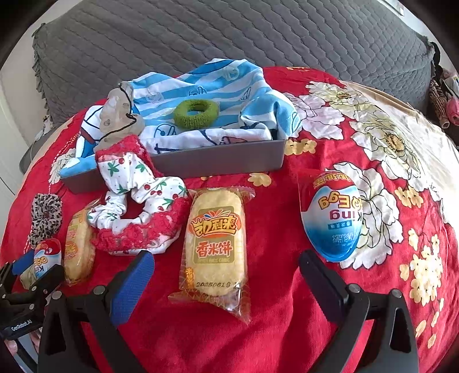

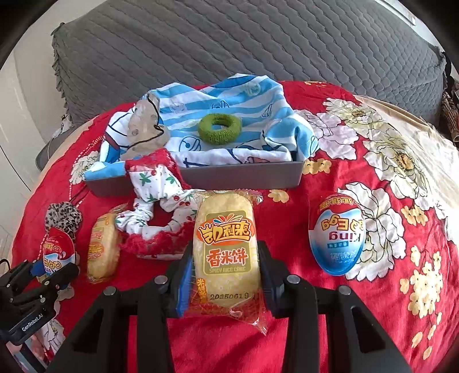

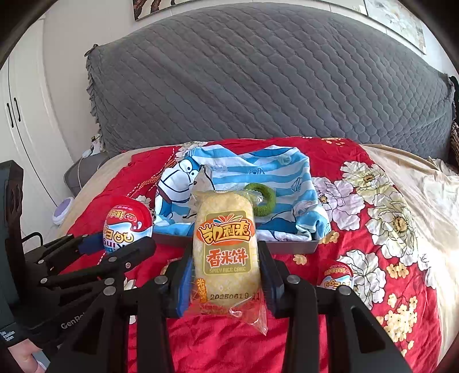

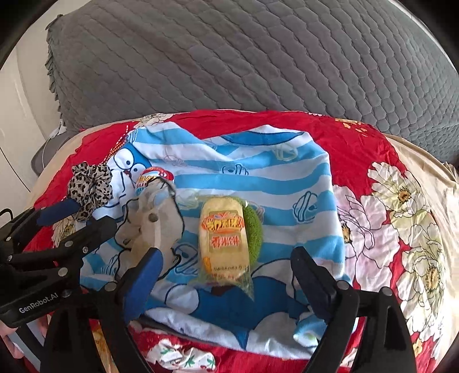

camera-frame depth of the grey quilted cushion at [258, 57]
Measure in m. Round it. 0.32m
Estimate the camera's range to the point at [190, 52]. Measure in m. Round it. 0.32m
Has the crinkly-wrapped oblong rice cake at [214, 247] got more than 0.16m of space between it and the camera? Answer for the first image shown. no
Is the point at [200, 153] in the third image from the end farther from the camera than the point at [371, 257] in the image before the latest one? no
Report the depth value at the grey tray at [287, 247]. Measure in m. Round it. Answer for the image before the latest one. 0.24m
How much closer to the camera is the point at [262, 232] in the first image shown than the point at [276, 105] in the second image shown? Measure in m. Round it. 0.08m
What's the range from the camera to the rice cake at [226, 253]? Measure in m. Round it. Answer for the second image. 0.10m
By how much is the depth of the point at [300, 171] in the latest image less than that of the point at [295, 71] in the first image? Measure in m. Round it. 0.14m
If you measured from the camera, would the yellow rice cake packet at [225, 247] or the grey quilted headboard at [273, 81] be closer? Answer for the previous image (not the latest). the yellow rice cake packet
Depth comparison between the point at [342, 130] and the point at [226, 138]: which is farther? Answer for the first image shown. the point at [342, 130]
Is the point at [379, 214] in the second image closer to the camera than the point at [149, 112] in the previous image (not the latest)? yes
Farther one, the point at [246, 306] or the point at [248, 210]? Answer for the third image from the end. the point at [248, 210]
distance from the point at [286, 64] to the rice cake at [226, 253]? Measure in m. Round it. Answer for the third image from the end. 0.61m
